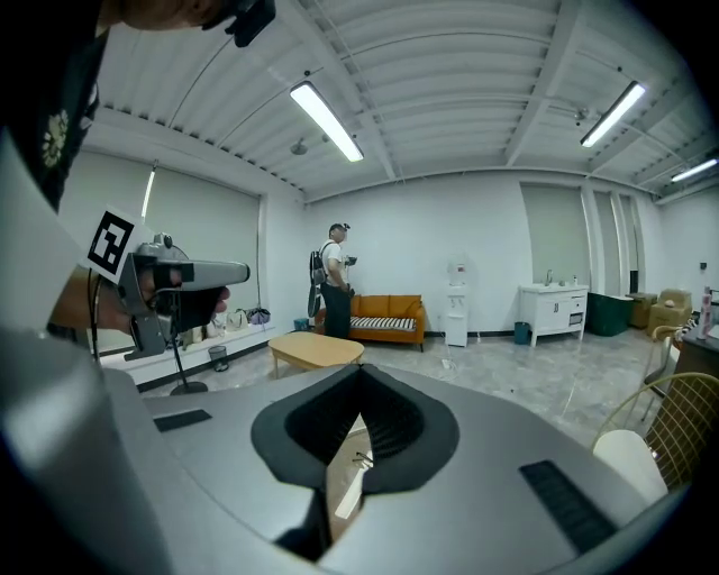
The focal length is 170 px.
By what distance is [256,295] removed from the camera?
8.709ft

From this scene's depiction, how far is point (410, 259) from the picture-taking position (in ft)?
8.97

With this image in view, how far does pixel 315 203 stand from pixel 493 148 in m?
3.44

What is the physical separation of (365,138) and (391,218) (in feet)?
4.38

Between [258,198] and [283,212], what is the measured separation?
0.53 m

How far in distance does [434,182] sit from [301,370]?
3.44m

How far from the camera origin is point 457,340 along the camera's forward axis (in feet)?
7.04

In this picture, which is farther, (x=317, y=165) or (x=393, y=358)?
(x=317, y=165)

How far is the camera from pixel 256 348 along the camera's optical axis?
233.4 cm

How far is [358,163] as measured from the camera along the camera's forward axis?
2.49 m

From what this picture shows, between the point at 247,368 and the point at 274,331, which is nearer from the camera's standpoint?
the point at 247,368

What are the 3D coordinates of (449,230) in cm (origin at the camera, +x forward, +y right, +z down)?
(247.4, 143.2, -80.1)

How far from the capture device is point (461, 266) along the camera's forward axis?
7.123 ft

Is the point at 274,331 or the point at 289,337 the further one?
the point at 274,331

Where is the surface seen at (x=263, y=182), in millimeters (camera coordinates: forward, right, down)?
(2406, -1628, -1659)

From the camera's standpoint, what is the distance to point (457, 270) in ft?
7.20

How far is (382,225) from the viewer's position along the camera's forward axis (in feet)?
9.52

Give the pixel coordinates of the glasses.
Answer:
(361, 458)
